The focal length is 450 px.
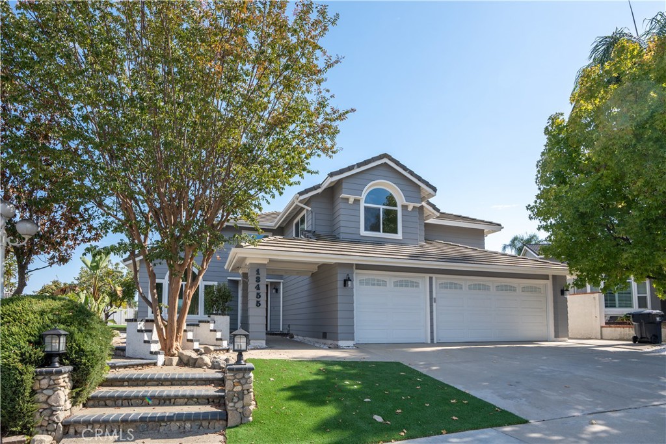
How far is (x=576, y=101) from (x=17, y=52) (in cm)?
1464

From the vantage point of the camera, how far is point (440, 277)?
15.5m

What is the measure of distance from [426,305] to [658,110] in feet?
27.6

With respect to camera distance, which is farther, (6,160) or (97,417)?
(6,160)

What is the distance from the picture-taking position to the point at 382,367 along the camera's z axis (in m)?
9.80

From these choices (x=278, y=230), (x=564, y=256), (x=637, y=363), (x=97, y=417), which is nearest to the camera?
(x=97, y=417)

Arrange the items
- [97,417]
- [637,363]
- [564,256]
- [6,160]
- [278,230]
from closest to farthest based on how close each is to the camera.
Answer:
[97,417] < [6,160] < [637,363] < [564,256] < [278,230]

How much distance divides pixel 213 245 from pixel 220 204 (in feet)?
3.03

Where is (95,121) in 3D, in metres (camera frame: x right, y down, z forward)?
(-4.92, -2.07, 9.41)

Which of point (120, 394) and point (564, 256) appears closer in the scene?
point (120, 394)

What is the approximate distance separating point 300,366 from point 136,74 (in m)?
7.04

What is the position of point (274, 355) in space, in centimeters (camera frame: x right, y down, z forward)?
(-141, 326, 1104)

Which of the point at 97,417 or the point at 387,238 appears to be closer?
the point at 97,417

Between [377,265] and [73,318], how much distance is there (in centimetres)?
934

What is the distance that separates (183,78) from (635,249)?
11.7 metres

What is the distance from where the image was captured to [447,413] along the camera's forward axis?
709cm

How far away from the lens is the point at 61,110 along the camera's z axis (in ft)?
30.7

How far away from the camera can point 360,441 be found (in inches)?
236

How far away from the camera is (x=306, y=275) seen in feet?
57.2

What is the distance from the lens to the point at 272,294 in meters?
21.4

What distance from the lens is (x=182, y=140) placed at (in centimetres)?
968

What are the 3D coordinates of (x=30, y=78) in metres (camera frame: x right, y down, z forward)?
(-5.90, -2.80, 8.86)

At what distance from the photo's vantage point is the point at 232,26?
939cm
